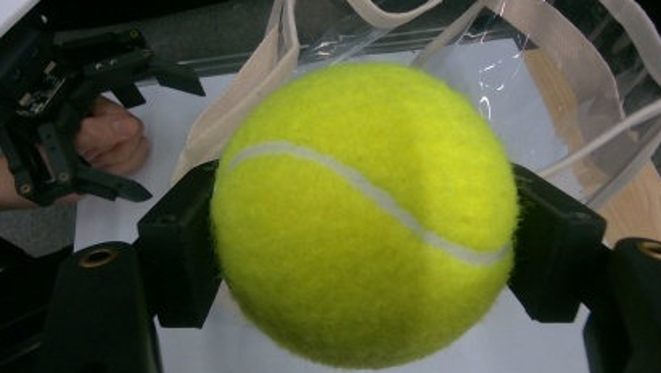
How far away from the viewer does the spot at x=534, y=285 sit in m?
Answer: 0.080 metres.
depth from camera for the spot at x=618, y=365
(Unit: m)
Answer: 0.062 metres.
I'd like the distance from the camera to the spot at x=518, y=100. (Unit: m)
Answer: 0.388 metres.
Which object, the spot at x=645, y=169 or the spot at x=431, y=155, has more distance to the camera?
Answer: The spot at x=645, y=169.
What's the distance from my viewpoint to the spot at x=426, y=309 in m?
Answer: 0.066 metres.
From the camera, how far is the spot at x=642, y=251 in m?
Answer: 0.066 metres.
